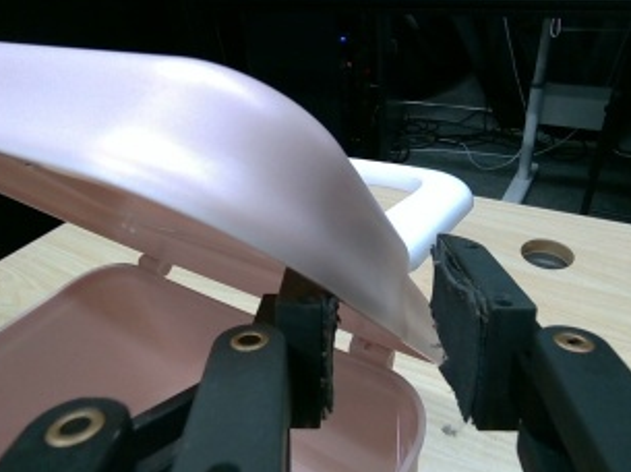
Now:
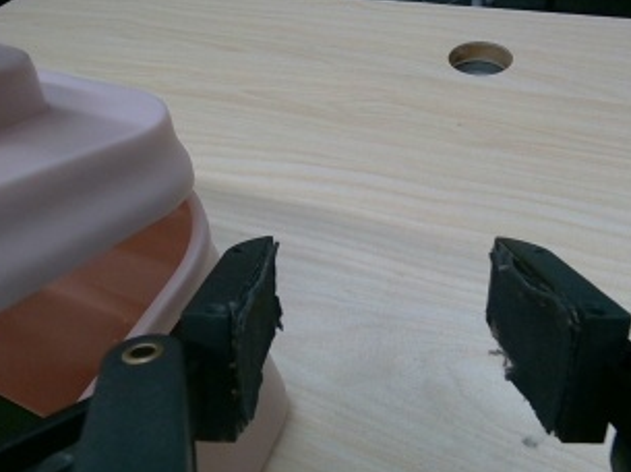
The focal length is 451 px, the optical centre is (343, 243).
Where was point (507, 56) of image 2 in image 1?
[570, 254]
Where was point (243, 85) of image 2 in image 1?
hidden
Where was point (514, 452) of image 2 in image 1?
out of view
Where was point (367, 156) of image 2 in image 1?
hidden
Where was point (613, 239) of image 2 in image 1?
out of view
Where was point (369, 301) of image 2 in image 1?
[470, 457]
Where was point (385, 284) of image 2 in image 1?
[482, 444]
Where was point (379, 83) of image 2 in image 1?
hidden
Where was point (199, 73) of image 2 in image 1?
hidden
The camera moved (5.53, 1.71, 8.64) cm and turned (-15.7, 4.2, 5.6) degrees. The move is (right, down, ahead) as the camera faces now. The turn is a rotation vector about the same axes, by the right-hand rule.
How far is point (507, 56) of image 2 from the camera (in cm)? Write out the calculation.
In image 1: (570, 254)
Lens distortion: small
Without the rotation = (570, 254) rotated by (15.7, -4.2, -5.6) degrees = (531, 109)
Parallax in y = 109 − 56 = 53 px
Pixels from centre = 109 − 243 = -134 px
Depth = (focal length × move down − pixels from centre × move ahead) ÷ parallax = (451 × 1.71 − (-134) × 8.64) ÷ 53 = (771.21 − (-1157.76)) ÷ 53 = 1928.97 ÷ 53 = 36.4 cm
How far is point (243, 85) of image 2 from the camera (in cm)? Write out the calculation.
In image 1: hidden, so can't triangulate
Estimated depth ≈ 36.2 cm
